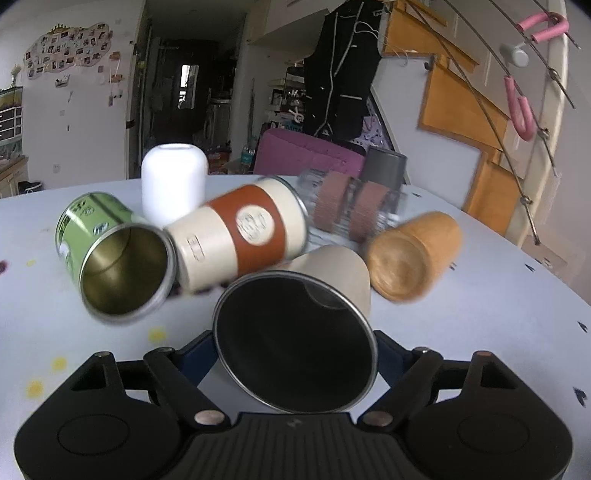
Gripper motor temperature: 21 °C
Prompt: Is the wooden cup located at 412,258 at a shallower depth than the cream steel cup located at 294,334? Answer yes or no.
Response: no

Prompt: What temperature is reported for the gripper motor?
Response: 21 °C

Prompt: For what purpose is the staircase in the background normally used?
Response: Moving between floors

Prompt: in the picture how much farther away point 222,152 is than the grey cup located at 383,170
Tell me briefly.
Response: Just about 235.7 cm.

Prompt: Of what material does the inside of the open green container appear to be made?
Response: Metal

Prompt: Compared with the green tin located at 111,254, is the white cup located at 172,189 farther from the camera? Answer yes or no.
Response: yes

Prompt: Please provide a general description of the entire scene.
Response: Several cups and containers, many of them lying on their sides, are grouped on a pale tabletop in front of a black gripper. Behind the table are a pink chair, a dark hanging garment and a staircase with wooden steps. A doorway and a heart-shaped arrangement of pictures on a white wall are visible to the left.

